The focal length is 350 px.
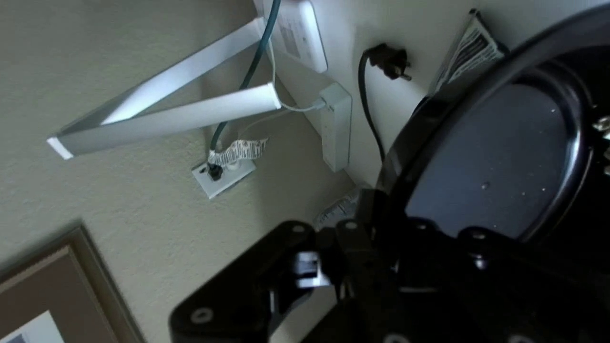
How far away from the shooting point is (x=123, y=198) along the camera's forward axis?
2.198ft

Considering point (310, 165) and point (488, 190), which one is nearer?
point (488, 190)

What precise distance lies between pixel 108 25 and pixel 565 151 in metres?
0.904

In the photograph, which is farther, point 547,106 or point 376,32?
point 376,32

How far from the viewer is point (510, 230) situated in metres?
0.198

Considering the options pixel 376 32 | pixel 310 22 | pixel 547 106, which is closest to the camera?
pixel 547 106

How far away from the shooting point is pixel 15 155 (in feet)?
2.234

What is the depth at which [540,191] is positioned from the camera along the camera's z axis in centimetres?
18.9

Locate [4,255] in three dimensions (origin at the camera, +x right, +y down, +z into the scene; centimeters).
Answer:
(-53.6, 14.6, 61.9)

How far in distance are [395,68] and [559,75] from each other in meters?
0.223

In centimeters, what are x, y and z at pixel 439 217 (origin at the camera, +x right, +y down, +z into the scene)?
(6.6, 2.3, 17.6)

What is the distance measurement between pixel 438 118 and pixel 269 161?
615mm

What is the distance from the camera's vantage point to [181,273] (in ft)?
2.081

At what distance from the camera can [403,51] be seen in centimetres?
35.2

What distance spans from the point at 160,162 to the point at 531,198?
0.663 metres

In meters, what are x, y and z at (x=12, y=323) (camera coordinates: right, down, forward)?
(-0.495, 0.253, 0.588)

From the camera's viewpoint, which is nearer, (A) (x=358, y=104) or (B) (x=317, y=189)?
(A) (x=358, y=104)

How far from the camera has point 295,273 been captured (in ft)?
0.383

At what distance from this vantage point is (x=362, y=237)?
11.6 centimetres

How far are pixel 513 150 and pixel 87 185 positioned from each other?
0.726m

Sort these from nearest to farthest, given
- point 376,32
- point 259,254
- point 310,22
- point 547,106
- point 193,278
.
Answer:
point 259,254
point 547,106
point 376,32
point 310,22
point 193,278

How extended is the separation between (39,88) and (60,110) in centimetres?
6.8

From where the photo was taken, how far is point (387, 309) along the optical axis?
0.080 m
